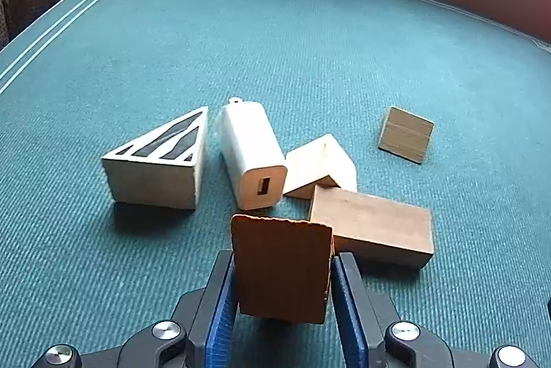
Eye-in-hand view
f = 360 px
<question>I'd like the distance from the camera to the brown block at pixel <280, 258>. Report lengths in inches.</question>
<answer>4.0 in.</answer>
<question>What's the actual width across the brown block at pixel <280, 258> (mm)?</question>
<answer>29 mm.</answer>
